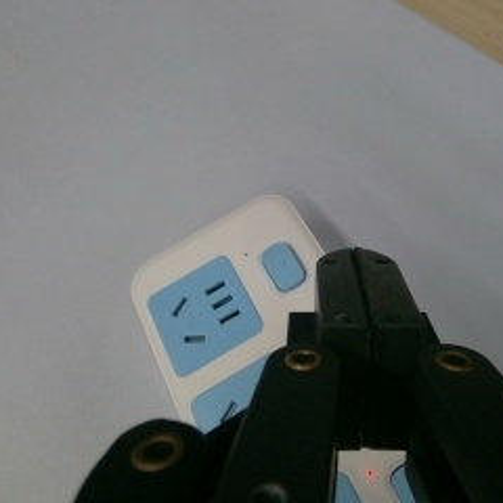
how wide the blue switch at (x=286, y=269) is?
Probably around 1.2 cm.
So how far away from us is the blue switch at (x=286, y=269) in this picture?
Close to 16.2 cm.
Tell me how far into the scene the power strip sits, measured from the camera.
Close to 16.4 cm.
